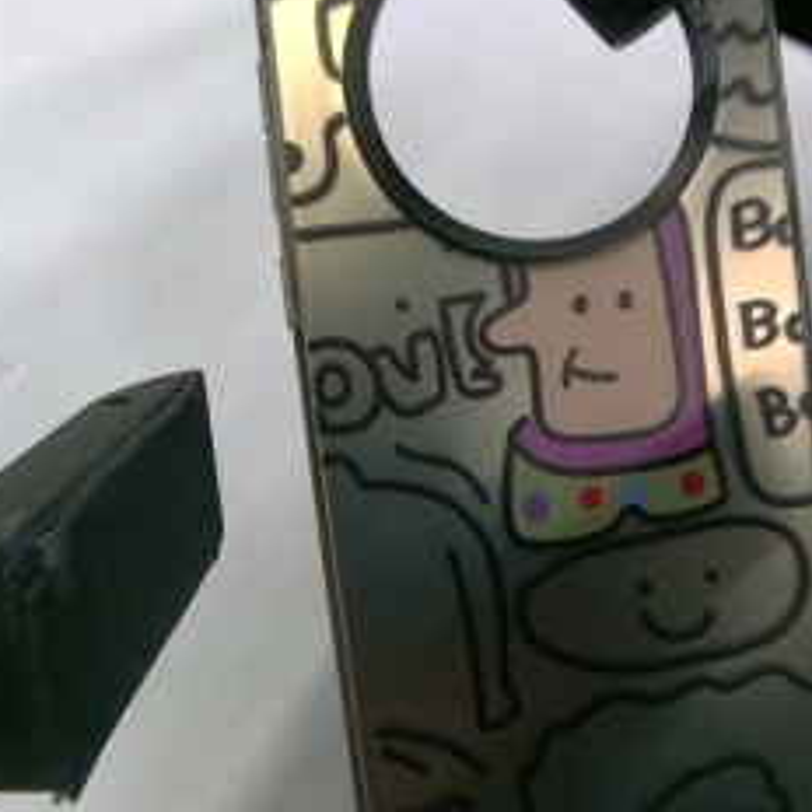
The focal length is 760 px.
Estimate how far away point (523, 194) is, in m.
0.277
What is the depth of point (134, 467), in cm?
9.1
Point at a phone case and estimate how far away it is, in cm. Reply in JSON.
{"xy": [558, 404], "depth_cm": 9.2}
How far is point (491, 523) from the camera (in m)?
0.092
